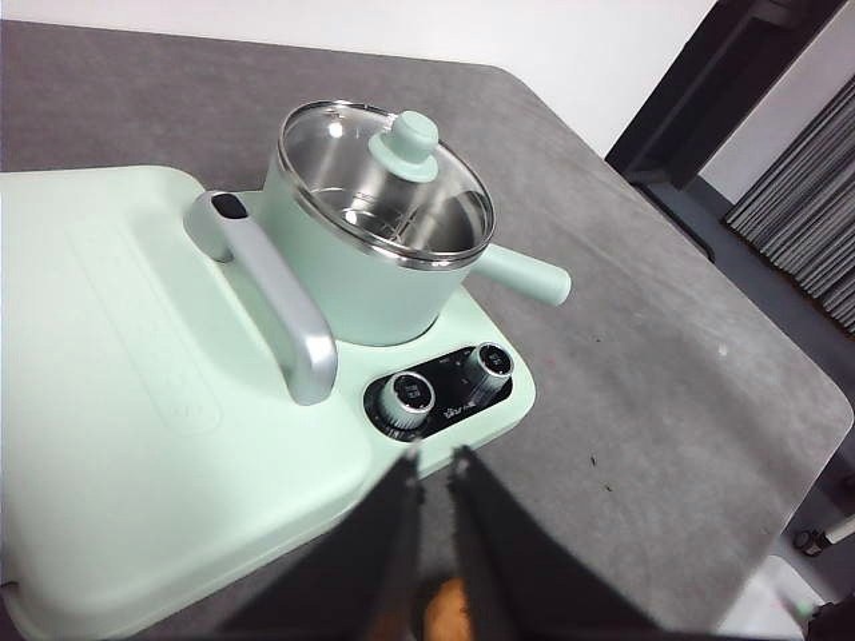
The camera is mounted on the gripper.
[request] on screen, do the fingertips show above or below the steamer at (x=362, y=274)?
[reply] The fingertips appear below the steamer at (x=362, y=274) in the frame.
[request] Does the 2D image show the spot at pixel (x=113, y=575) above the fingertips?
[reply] No.
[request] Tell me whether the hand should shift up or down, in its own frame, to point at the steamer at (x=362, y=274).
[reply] The gripper should go down.
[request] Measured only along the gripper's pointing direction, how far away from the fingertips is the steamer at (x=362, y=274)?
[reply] 25.0 centimetres ahead.
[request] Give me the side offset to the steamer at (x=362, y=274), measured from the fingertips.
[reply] Maybe 4.7 centimetres to the left.
